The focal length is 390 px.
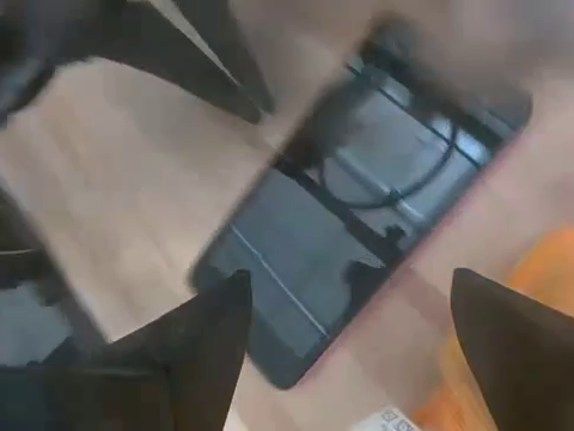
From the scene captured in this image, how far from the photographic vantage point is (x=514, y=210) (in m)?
0.14

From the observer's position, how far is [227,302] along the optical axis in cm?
8.4

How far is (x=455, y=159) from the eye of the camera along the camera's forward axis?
14.5 cm

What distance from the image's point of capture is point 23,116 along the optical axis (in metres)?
0.26

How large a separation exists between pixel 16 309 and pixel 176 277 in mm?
127

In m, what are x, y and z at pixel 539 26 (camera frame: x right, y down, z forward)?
(0.092, -0.068, 0.134)

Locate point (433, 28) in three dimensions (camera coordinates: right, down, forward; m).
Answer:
(0.059, -0.075, 0.151)

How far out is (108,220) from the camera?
8.80 inches

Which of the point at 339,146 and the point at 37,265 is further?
the point at 37,265

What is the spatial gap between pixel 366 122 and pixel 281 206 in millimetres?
52

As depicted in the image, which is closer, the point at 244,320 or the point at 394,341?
the point at 244,320

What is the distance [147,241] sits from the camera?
210 millimetres

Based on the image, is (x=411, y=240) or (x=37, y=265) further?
(x=37, y=265)

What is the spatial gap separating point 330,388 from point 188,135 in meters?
0.14

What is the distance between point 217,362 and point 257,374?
0.354ft

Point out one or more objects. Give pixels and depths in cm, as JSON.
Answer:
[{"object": "phone", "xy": [349, 216], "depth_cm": 16.2}]

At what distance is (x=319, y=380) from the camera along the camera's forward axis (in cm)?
16.4

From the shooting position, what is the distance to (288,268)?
0.566ft
